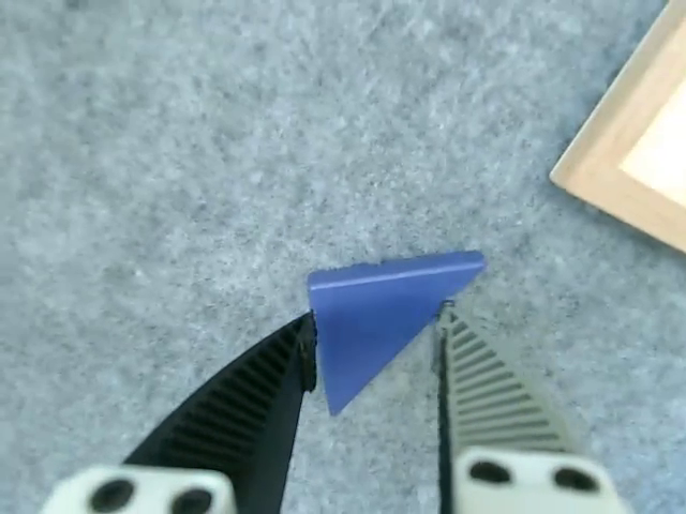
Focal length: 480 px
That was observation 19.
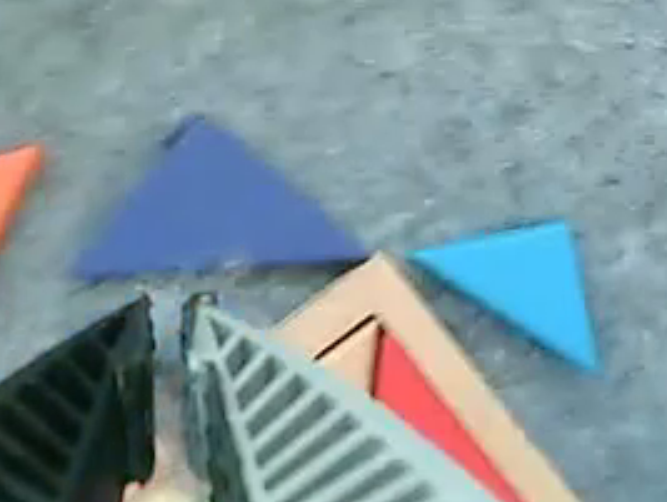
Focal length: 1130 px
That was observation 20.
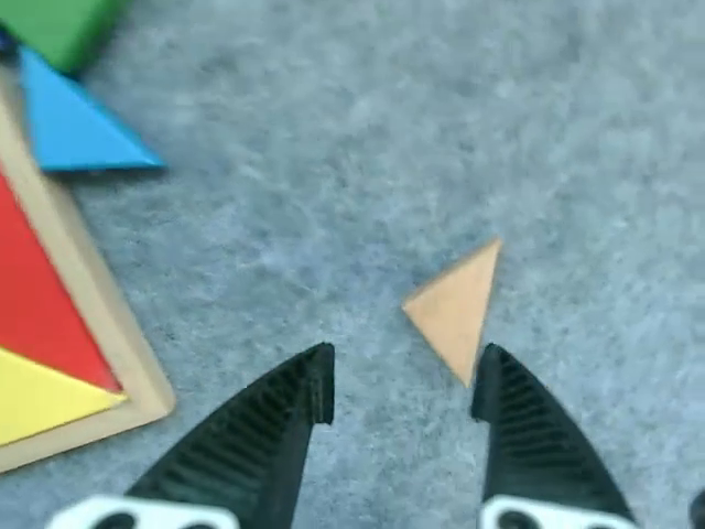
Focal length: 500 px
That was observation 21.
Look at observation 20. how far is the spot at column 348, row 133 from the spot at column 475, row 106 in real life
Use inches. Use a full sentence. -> distance from the spot at column 475, row 106 to the spot at column 348, row 133 is roughly 1.1 inches
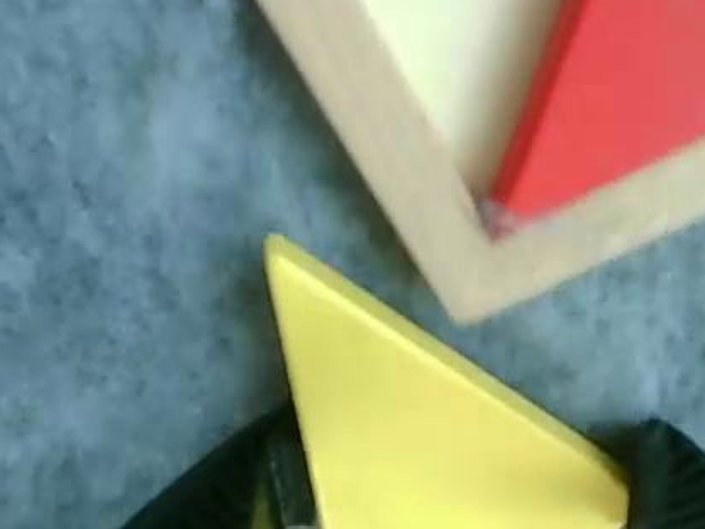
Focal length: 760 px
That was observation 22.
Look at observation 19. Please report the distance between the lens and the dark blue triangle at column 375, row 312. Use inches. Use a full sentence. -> Looking through the camera, the dark blue triangle at column 375, row 312 is about 5.1 inches away.
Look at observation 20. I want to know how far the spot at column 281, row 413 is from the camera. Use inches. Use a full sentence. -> Relative to the camera, the spot at column 281, row 413 sits at a depth of 4.4 inches.
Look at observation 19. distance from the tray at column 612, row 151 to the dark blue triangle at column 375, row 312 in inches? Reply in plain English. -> Straight-line distance, the tray at column 612, row 151 to the dark blue triangle at column 375, row 312: 2.7 inches.
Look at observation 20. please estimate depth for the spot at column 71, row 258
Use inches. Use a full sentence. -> The depth at the spot at column 71, row 258 is 9.8 inches.
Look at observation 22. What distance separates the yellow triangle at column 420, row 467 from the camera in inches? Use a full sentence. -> The yellow triangle at column 420, row 467 appears at a camera distance of 4.1 inches.
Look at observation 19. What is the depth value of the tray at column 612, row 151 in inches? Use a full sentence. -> The depth at the tray at column 612, row 151 is 4.5 inches.
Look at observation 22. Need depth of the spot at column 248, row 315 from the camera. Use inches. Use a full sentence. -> Relative to the camera, the spot at column 248, row 315 sits at a depth of 4.4 inches.
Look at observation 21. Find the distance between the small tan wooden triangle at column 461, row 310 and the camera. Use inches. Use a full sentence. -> The distance from the camera to the small tan wooden triangle at column 461, row 310 is 5.8 inches.
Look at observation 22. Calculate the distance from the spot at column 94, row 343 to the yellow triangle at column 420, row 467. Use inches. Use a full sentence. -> The straight-line distance between the spot at column 94, row 343 and the yellow triangle at column 420, row 467 is 2.0 inches.
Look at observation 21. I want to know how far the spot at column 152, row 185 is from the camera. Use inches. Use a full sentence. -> The distance from the camera to the spot at column 152, row 185 is 5.9 inches.
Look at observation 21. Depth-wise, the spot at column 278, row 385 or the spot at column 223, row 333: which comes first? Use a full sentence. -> Out of the spot at column 278, row 385 and the spot at column 223, row 333, closest to the camera is the spot at column 278, row 385.
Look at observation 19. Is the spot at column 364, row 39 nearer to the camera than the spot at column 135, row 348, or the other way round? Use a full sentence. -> Between the spot at column 135, row 348 and the spot at column 364, row 39, the one closer to the camera is the spot at column 364, row 39.
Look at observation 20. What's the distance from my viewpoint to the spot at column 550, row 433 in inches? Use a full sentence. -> By my estimate, the spot at column 550, row 433 is 10.2 inches from the camera.
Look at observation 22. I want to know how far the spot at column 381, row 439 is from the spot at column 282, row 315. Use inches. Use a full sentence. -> The 3D distance between the spot at column 381, row 439 and the spot at column 282, row 315 comes to 0.9 inches.
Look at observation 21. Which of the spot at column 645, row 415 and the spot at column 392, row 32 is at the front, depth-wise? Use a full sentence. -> Depth-wise, of the spot at column 645, row 415 and the spot at column 392, row 32, the nearer is the spot at column 392, row 32.
